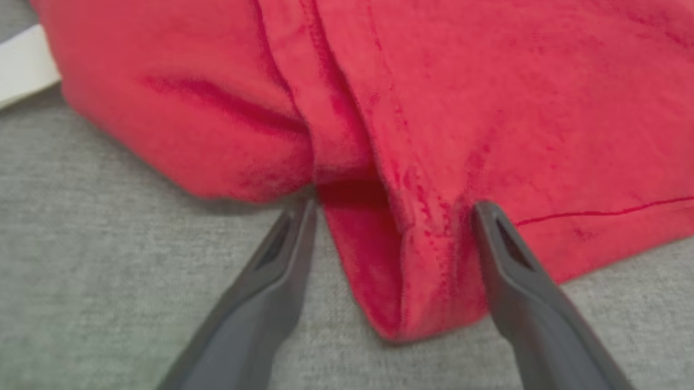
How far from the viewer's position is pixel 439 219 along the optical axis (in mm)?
98

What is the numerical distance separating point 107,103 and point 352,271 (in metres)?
0.07

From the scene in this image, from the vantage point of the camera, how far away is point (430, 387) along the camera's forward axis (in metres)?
0.09

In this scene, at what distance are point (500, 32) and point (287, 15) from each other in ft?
0.22

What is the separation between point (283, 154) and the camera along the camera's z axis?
107 millimetres

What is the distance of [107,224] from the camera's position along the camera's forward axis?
10.2 centimetres

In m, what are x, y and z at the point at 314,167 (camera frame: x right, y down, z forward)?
(-0.008, -0.007, 0.106)

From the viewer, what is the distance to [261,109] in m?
0.11

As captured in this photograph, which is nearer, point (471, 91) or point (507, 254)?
point (507, 254)

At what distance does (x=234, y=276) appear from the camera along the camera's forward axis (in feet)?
0.32

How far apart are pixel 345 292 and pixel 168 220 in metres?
0.04

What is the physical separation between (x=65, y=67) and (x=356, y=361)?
0.331 ft

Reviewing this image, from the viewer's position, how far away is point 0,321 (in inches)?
3.40

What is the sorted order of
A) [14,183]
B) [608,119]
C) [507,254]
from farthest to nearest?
[608,119], [14,183], [507,254]

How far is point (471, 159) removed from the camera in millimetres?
109

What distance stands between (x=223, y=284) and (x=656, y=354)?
0.360 ft

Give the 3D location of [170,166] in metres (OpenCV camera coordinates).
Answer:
(-0.042, -0.007, 0.106)

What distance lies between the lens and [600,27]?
13.9cm

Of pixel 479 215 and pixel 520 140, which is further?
pixel 520 140

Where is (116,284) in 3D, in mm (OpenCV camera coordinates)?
(-47, 18, 94)

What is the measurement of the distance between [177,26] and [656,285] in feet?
0.51

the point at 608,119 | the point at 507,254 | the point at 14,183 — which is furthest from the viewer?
the point at 608,119

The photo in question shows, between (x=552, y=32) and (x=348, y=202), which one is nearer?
(x=348, y=202)
